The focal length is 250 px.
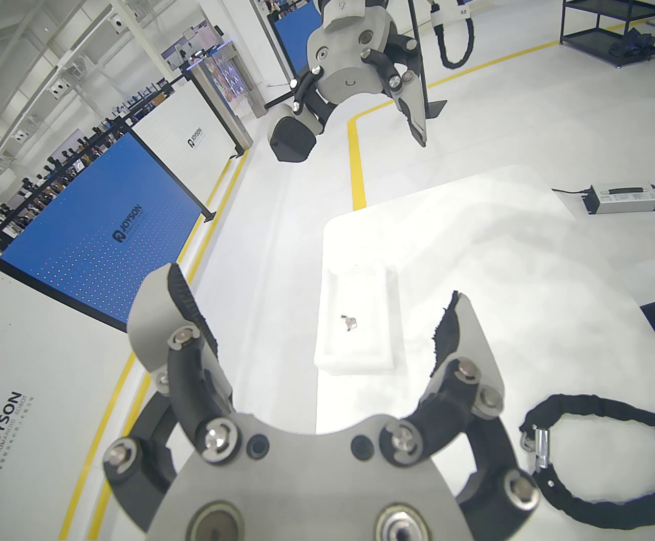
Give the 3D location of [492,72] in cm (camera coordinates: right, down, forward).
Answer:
(168.6, -190.7, 213.1)

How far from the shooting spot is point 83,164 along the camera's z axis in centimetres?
172.6

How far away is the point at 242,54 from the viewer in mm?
3929

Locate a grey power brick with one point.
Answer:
(620, 199)

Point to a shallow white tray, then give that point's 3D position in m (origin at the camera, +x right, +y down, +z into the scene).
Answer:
(358,360), at (0.088, 0.169, 0.477)

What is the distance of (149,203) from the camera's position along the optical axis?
2.13 metres

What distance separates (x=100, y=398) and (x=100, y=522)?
2.442 feet

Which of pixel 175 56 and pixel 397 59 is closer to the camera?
pixel 397 59

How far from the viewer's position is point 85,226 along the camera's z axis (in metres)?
1.63

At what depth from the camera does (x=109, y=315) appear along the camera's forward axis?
1.68m

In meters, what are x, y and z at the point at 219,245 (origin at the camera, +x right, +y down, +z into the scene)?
(-0.907, -0.280, 2.353)

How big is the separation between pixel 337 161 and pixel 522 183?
1.95 m

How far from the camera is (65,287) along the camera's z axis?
1460 millimetres

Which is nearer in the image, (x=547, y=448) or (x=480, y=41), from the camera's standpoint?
(x=547, y=448)

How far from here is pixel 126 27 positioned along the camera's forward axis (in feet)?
12.32

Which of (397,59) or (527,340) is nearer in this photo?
(397,59)

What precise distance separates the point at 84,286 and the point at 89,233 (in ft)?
1.25

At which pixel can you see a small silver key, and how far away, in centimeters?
[350, 323], 56.7 centimeters

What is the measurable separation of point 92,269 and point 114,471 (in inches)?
84.90

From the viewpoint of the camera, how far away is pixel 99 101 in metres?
4.24

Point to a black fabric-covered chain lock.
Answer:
(588, 401)
